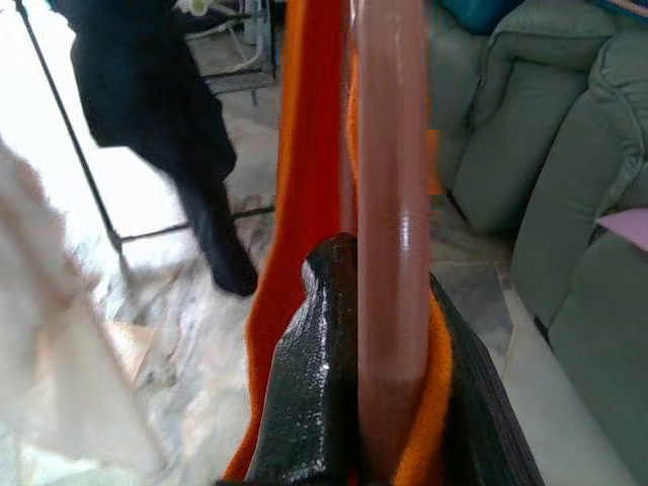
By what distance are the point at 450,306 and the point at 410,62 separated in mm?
39

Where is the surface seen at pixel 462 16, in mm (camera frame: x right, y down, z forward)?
(302, -490, 902)

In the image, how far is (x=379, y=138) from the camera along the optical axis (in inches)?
2.32

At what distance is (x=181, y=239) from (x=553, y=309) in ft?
2.882

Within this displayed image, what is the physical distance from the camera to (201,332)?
906 millimetres

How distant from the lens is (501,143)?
2.841 ft

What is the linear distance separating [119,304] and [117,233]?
20.7cm

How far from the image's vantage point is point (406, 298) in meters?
0.056

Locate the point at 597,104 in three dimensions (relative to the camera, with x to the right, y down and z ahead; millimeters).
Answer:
(437, -215, 656)

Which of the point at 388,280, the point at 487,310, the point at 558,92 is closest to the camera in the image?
the point at 388,280

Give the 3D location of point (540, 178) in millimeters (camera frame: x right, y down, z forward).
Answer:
(424, -118, 809)

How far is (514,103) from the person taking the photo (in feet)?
2.682

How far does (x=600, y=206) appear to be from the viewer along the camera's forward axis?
2.165 feet

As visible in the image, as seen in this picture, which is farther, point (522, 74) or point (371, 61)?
point (522, 74)

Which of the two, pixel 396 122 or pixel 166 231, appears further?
pixel 166 231

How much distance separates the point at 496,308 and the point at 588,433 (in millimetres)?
291

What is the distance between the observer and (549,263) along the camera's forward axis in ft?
2.635

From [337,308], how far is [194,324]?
3.020 feet

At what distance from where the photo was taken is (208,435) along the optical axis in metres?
0.768

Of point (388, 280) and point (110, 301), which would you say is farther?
point (110, 301)

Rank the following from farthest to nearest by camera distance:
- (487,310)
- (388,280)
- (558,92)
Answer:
(487,310) > (558,92) > (388,280)

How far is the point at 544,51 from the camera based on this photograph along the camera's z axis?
72.9 cm

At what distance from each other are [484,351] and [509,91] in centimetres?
88.9
